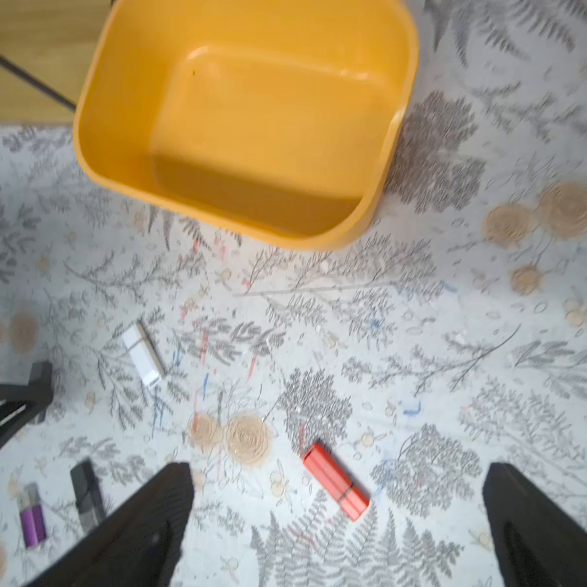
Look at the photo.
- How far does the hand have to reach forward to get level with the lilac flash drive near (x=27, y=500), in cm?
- 13.2 centimetres
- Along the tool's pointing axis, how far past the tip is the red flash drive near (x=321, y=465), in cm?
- 10.3 centimetres
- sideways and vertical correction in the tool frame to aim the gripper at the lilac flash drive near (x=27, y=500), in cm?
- 29.6 centimetres left, 21.5 centimetres down
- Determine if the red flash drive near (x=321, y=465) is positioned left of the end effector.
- yep
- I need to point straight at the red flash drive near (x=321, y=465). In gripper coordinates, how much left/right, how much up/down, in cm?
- 1.4 centimetres left, 12.9 centimetres down
